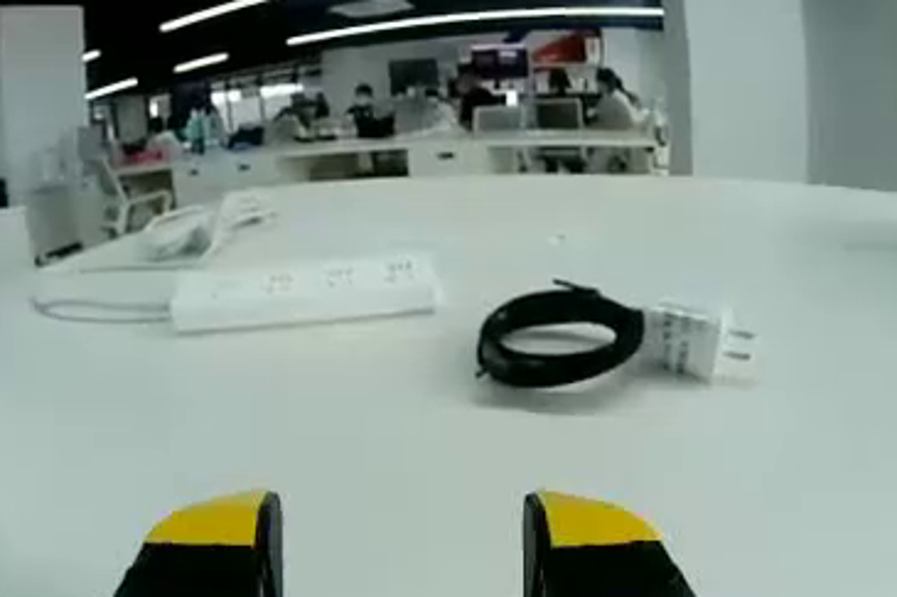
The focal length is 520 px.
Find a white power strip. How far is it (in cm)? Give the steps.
Pixel: (384, 286)
Opposite edges: (172, 303), (439, 282)
Span in pixels = sqrt((439 - 172)^2 + (303 - 282)^2) = 268 px
Real span: about 20.5 cm
Depth = focal length * real span / span in pixels = 520 * 20.5 / 268 = 39.8 cm
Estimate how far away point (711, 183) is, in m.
0.856
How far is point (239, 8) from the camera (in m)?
4.800
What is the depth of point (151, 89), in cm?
508.3
